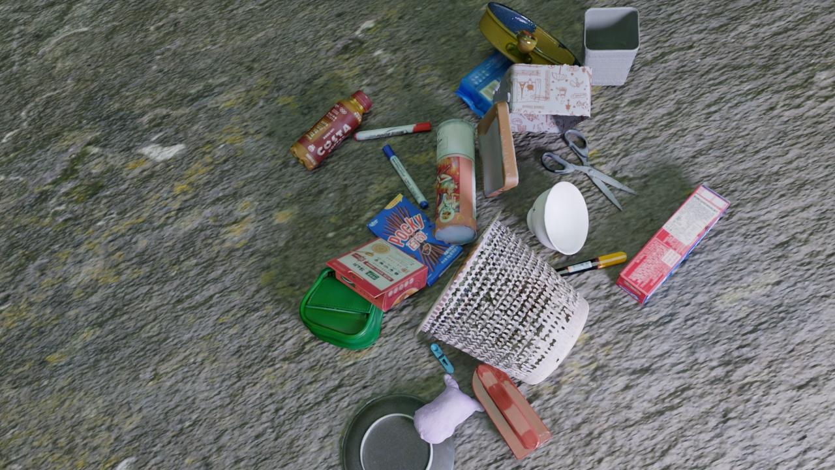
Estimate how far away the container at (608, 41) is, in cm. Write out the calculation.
Opposite edges: (611, 7), (611, 85)
True size across the line of sight ≈ 13.8 cm
Apparent size = 85 − 7 = 78 px
Focal length ≈ 600 px
Depth = focal length × true size / apparent size = 600 × 13.8 / 78 = 106.2 cm
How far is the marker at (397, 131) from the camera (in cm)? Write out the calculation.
Opposite edges: (353, 137), (430, 126)
True size across the line of sight ≈ 14.6 cm
Apparent size = √((430 − 353)² + (137 − 126)²) = 78 px
Depth = focal length × true size / apparent size = 600 × 14.6 / 78 = 112.3 cm
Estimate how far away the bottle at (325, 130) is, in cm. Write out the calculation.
Opposite edges: (298, 160), (367, 95)
True size across the line of sight ≈ 17.6 cm
Apparent size = √((367 − 298)² + (160 − 95)²) = 95 px
Depth = focal length × true size / apparent size = 600 × 17.6 / 95 = 111.2 cm
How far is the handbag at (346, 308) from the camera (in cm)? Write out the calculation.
Opposite edges: (308, 289), (373, 343)
True size across the line of sight ≈ 14.0 cm
Apparent size = √((373 − 308)² + (343 − 289)²) = 85 px
Depth = focal length × true size / apparent size = 600 × 14.0 / 85 = 98.8 cm
